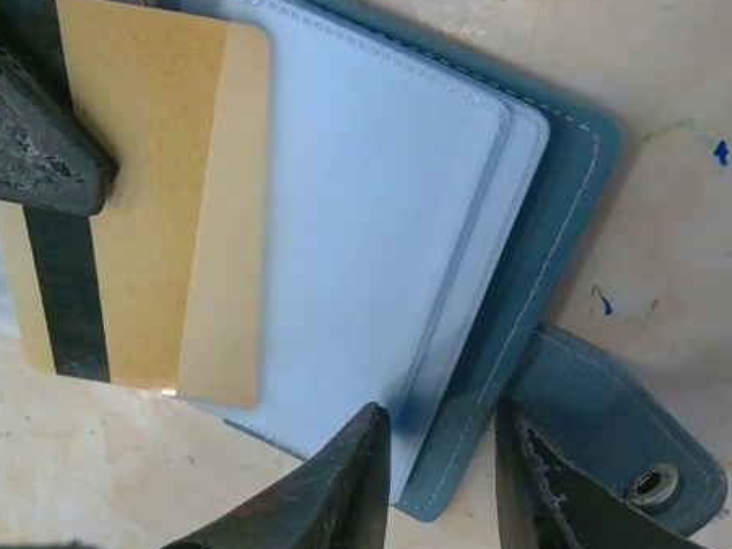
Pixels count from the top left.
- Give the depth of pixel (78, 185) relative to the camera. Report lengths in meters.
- 0.137 meters
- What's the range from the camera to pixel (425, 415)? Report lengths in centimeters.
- 14.5 centimeters
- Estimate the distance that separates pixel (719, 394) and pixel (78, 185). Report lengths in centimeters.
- 12.6 centimeters
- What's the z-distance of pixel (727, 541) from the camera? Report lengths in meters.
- 0.138 meters
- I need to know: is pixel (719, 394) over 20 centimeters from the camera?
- No
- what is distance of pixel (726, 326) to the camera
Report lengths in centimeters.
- 12.0 centimeters
